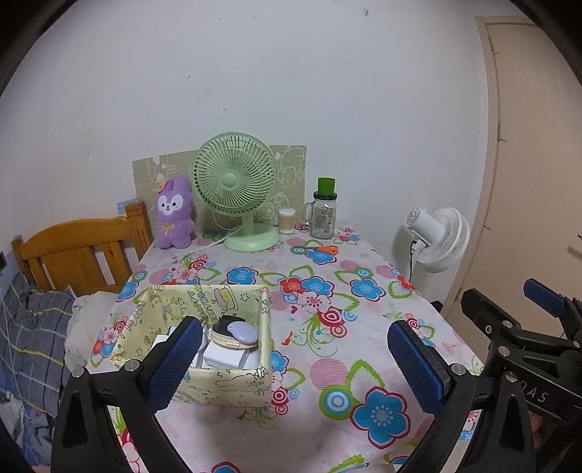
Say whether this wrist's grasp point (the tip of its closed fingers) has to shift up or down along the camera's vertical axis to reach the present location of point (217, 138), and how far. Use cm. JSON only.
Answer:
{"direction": "up", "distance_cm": 30.3}

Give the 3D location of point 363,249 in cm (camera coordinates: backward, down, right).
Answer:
(-65.2, -1.7, 21.3)

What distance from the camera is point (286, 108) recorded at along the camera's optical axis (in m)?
0.608

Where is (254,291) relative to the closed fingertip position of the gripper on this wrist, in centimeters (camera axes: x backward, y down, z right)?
(-19.6, 2.0, -5.8)

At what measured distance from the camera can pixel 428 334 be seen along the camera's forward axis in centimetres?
35.0

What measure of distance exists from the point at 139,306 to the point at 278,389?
0.768ft

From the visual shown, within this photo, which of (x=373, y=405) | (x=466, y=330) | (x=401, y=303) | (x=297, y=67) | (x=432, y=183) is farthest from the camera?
(x=466, y=330)

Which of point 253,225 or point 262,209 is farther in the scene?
point 262,209

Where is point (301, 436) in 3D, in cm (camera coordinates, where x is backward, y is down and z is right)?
(-20.8, 22.4, 1.0)

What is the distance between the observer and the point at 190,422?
0.208 m

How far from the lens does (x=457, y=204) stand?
94.4 cm

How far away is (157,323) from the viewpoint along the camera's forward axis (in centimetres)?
30.2

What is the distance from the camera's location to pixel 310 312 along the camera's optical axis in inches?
16.18

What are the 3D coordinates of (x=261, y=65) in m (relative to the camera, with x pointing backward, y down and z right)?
(-0.513, -0.596, -0.099)

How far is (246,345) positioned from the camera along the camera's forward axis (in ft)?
0.937

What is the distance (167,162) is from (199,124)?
16.2 centimetres

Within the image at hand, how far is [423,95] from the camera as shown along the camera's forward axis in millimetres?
638

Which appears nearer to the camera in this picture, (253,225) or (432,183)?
(253,225)

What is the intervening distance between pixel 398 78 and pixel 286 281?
862mm

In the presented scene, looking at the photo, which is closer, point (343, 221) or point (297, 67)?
point (297, 67)

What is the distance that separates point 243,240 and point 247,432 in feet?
1.682

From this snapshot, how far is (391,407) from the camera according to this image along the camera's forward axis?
235mm

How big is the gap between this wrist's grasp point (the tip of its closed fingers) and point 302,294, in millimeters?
339

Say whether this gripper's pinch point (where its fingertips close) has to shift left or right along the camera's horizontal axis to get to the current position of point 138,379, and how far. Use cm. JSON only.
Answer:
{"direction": "left", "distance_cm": 5.6}

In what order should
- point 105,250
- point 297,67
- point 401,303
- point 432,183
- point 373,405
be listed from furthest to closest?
1. point 432,183
2. point 105,250
3. point 297,67
4. point 401,303
5. point 373,405

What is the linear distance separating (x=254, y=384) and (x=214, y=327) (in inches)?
5.22

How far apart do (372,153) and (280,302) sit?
64.5cm
